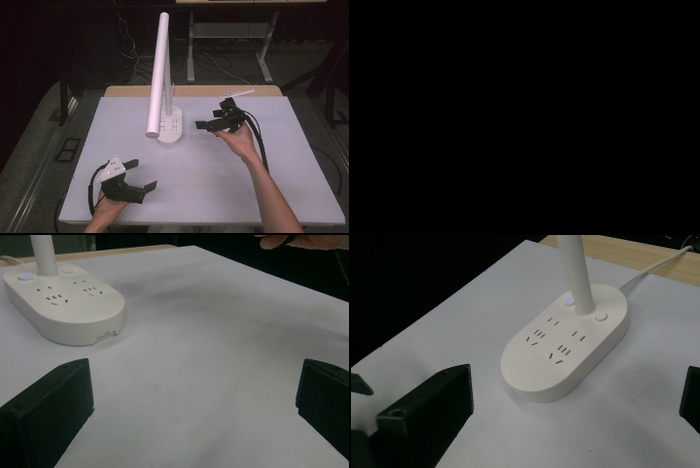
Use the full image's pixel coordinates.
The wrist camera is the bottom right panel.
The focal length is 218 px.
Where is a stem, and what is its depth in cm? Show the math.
Pixel: (577, 273)
Endpoints: (567, 275), (587, 270)
Size in the image = √((587 - 567)² + (275 - 270)²) = 21 px
Actual size ≈ 2.2 cm
Depth = focal length · actual size / size in the image = 218 · 2.2 / 21 = 22.8 cm
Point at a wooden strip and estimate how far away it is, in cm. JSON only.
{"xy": [692, 265], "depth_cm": 33.0}
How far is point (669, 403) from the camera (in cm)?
20.5
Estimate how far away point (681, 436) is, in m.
0.19
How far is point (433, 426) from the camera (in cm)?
6.8
